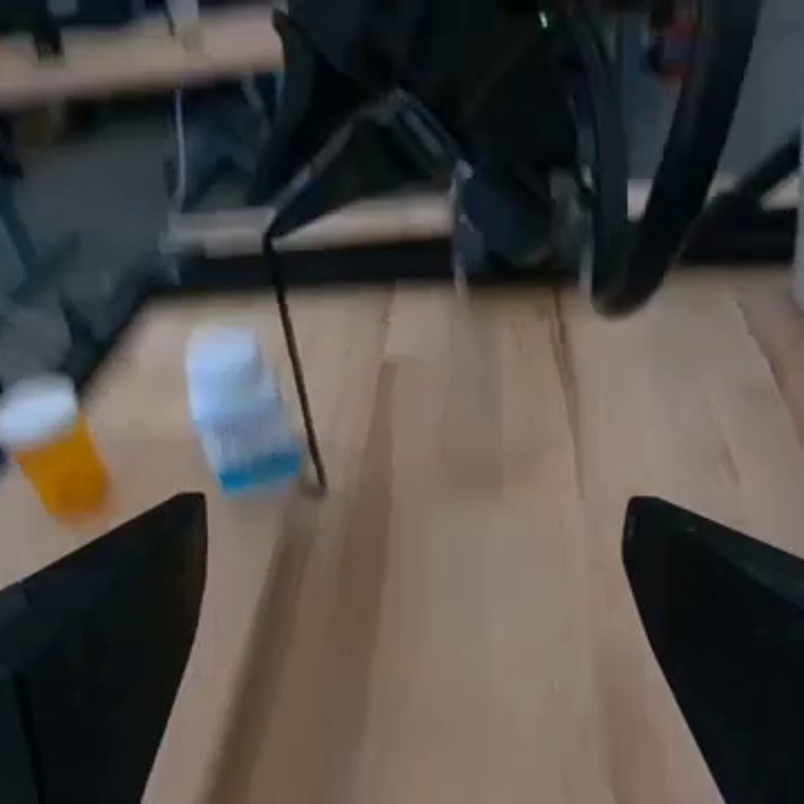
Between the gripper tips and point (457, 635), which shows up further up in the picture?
the gripper tips
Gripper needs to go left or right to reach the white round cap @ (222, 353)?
left
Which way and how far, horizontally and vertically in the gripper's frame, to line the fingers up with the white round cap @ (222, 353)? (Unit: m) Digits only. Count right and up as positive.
-0.084, -0.045
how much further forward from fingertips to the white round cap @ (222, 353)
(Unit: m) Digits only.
0.264
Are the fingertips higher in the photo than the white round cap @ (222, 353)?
no
